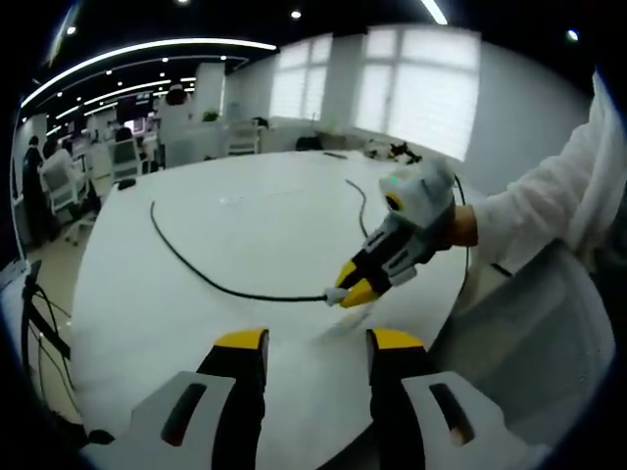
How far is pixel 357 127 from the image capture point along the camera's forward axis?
258.9 cm

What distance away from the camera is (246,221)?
0.485 metres

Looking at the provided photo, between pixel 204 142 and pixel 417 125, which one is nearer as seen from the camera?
pixel 204 142

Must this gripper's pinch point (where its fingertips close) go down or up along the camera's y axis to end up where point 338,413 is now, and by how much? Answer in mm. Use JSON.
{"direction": "down", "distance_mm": 139}

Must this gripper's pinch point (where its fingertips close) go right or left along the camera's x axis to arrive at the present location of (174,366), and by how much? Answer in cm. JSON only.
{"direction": "left", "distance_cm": 18.0}

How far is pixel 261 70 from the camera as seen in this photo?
349.0 centimetres

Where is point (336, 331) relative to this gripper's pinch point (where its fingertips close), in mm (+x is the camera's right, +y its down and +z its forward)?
(25, 75, 153)

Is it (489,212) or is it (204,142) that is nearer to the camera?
(489,212)

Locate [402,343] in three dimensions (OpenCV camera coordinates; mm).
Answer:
(42, 53, 86)

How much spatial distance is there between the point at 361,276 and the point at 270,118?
444.1 cm

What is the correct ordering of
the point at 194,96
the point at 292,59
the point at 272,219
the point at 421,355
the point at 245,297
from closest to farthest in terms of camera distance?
the point at 421,355 → the point at 245,297 → the point at 272,219 → the point at 292,59 → the point at 194,96

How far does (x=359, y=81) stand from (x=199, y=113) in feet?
12.894

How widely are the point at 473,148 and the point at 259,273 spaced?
242.1 cm

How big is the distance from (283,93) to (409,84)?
2.484 metres

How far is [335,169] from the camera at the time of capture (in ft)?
3.365

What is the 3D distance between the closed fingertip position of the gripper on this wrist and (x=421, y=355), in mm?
61

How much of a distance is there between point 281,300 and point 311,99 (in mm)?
3569

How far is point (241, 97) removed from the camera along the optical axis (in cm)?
429.2

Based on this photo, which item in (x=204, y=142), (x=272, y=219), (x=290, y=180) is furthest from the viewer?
(x=204, y=142)

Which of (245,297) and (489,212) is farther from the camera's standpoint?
(245,297)

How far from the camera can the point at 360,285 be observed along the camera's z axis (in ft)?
0.773

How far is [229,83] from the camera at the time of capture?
4332mm

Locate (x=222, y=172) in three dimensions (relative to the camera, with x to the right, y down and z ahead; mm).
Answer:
(-404, -275, 806)

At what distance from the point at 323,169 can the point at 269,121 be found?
144.18 inches

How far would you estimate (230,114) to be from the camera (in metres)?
4.781

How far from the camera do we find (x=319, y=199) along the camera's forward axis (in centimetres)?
65.7

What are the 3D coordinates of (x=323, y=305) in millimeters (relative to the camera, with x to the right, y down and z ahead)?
(12, 107, 305)
